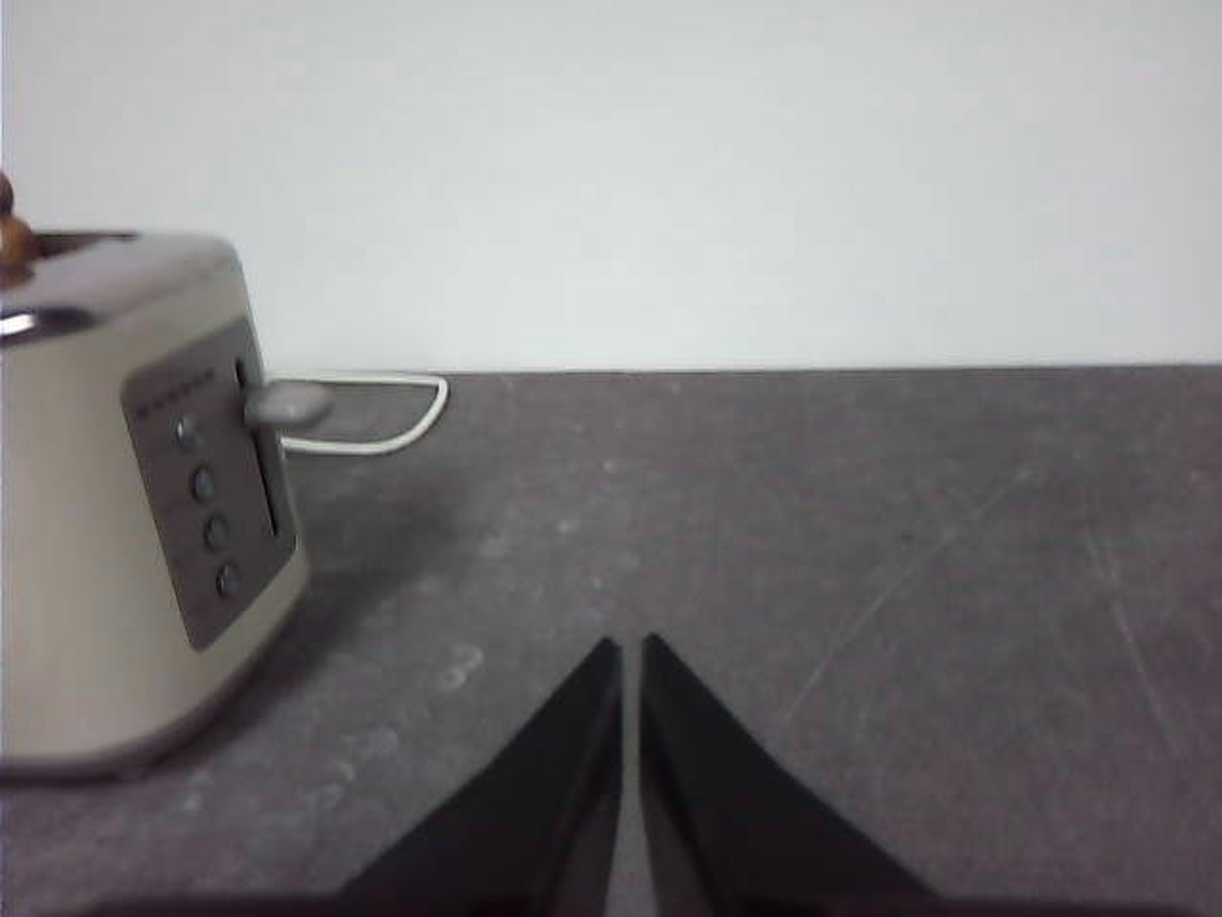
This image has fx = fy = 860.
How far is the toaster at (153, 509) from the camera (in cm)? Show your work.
Real span: about 20.0 cm
Endpoints: (153, 234), (153, 755)
Span in pixels = 755 - 234 = 521 px
Distance from the camera = focal length * real span / span in pixels = 860 * 20.0 / 521 = 33.0 cm
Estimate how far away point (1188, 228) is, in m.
0.672
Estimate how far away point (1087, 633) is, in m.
0.394
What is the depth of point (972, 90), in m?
0.641
